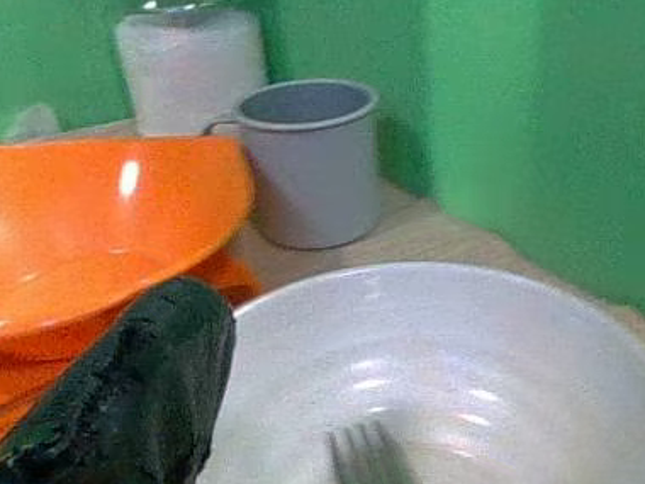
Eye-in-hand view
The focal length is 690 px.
Of the surface at (218, 398) and the surface at (577, 440), which sits deeper in the scene?
=> surface at (577, 440)
Say whether the surface at (557, 211) is located less than 6 in from the camera that shot this. (Y/N)
=> N
What's the distance to the surface at (43, 218) from the camera position in inches?
=> 15.3
Q: distance between the surface at (314, 235) and the surface at (43, 218) in inches?
=> 5.7
